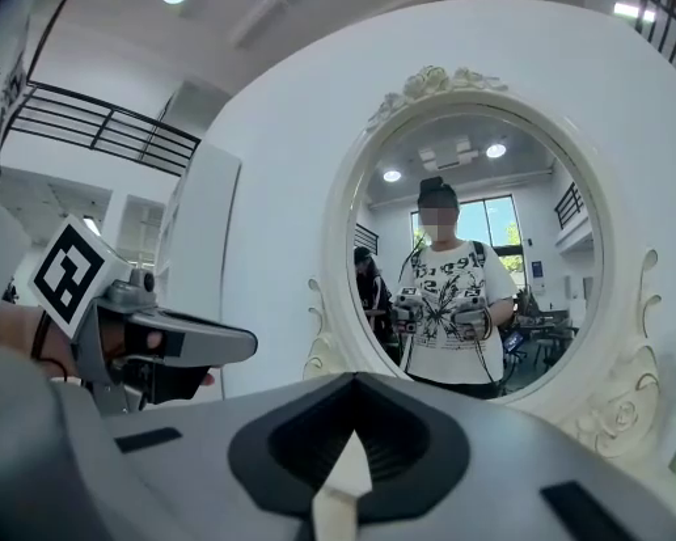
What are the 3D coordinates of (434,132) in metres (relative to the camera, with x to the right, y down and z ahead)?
(0.193, -0.286, 0.333)

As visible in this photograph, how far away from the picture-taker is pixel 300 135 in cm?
64.2

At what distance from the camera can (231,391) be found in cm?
77.4

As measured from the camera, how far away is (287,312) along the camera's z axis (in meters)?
0.56

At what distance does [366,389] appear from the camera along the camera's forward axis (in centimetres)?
8.8

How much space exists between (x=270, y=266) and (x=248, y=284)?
16.3 centimetres

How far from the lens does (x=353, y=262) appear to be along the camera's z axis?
1.310ft

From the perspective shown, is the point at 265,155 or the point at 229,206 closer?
the point at 265,155

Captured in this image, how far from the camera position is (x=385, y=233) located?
37.3cm

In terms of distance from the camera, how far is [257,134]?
3.049 ft

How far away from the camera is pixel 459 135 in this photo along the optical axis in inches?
11.98

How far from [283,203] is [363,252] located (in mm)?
387

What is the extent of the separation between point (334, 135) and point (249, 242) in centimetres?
50.6

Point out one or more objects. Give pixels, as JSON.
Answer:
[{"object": "mirror glass", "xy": [469, 288]}]

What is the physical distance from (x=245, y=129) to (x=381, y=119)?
1184 mm

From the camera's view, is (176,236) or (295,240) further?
(176,236)

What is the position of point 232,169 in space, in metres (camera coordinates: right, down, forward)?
(-0.582, -0.548, 0.962)

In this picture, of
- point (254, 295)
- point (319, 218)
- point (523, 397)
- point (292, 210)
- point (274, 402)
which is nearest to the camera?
point (274, 402)
